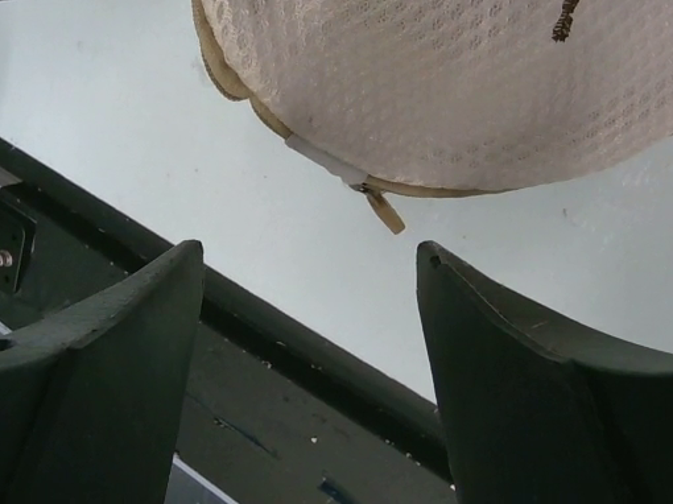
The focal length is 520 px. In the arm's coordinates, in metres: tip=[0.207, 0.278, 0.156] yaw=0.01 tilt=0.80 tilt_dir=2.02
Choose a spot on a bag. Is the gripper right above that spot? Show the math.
Bag: pixel (465, 56)
Spot straight below the gripper: (419, 176)
Offset right in the picture ~ 0.041 m
Offset up in the picture ~ 0.053 m
Picture right, in the arm's axes = (cos(yaw), sin(yaw)) = (cos(0.01), sin(0.01)) = (1.000, 0.010)
Picture up, in the arm's axes = (-sin(yaw), cos(yaw)) = (-0.010, 1.000)
Move = offset right * picture right + offset up * picture up = 0.041 * (1.000, 0.010) + 0.053 * (-0.010, 1.000) = (0.040, 0.053) m
Goal = tip + move = (0.207, 0.278) + (0.040, 0.053) = (0.247, 0.331) m
Distance to move = sqrt(0.040**2 + 0.053**2) = 0.066 m
Lined up (within 0.02 m)? 0.066 >= 0.02, so no
